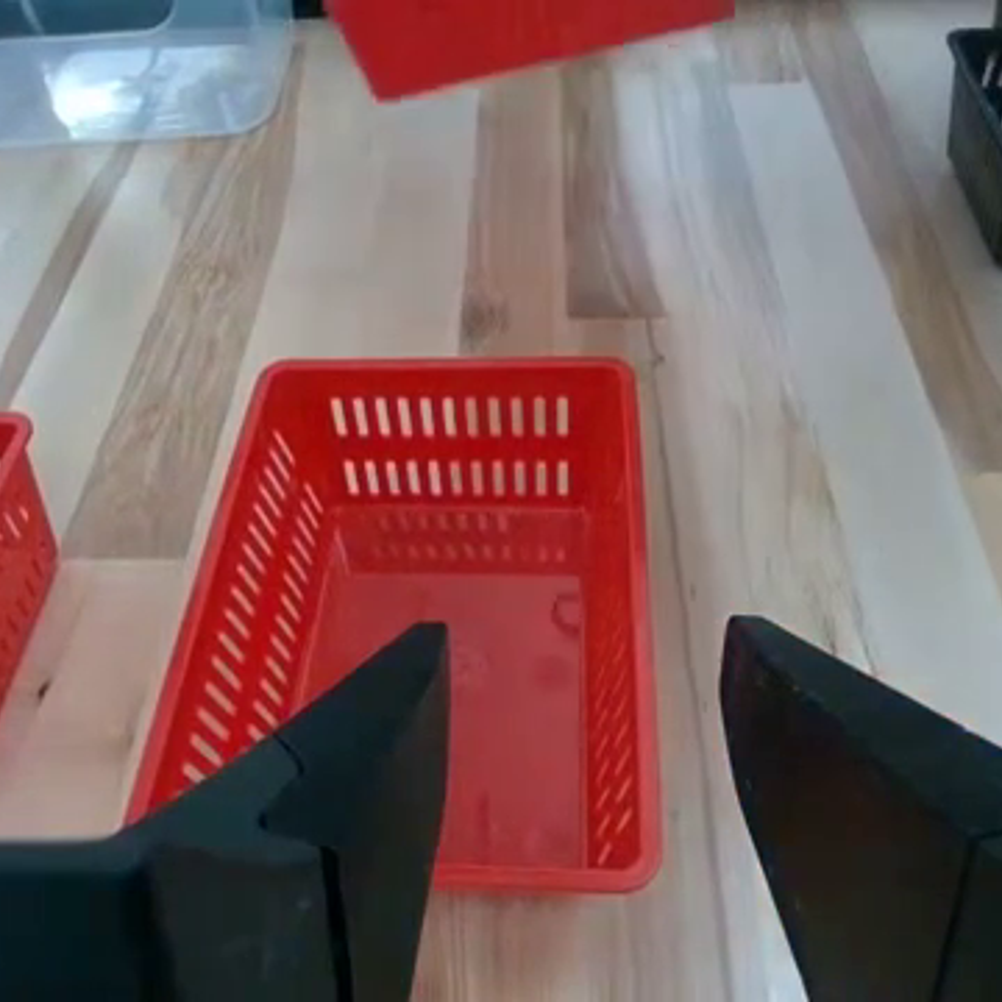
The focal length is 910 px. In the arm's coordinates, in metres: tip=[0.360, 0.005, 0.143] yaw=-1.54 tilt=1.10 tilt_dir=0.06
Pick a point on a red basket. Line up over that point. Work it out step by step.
Red basket: pixel (438, 482)
Where the gripper would land: (577, 913)
Offset right in the picture ≈ -0.035 m
Offset up in the picture ≈ 0.147 m
Picture right, in the arm's axes = (cos(yaw), sin(yaw)) = (cos(-1.54), sin(-1.54)) = (0.031, -1.000)
Picture up, in the arm's axes = (-sin(yaw), cos(yaw)) = (1.000, 0.031)
Move = offset right × picture right + offset up × picture up = -0.035 × (0.031, -1.000) + 0.147 × (1.000, 0.031) = (0.146, 0.040) m
Goal = tip + move = (0.360, 0.005) + (0.146, 0.040) = (0.506, 0.045) m
Length of the move = √(0.146² + 0.040²) = 0.151 m
Lined up before moving (within 0.02 m)? 0.151 ≥ 0.02, so no
